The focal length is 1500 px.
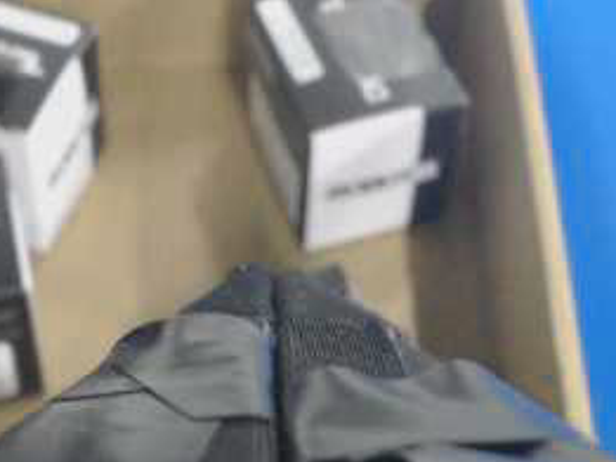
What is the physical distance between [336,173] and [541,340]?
0.081 metres

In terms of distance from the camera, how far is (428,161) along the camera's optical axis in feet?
1.419

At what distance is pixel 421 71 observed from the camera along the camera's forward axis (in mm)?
423

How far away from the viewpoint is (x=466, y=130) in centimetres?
46.3

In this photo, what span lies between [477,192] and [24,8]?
0.465 ft

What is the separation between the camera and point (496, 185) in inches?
16.75

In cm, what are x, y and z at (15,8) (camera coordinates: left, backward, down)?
(8.3, -42.7, -6.3)

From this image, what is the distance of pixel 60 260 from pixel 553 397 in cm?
15.6

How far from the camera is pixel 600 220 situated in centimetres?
46.2

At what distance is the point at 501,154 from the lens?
0.420m

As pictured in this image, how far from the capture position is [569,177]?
472 millimetres

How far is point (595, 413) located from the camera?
419mm

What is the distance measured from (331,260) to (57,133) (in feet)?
0.290

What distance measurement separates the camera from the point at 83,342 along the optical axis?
0.422 m

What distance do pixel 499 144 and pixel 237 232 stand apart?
0.272ft

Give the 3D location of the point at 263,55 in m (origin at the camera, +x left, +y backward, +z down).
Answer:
(0.013, -0.436, -0.051)

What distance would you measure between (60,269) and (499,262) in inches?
4.99

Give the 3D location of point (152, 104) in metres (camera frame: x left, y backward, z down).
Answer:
(0.050, -0.479, -0.040)
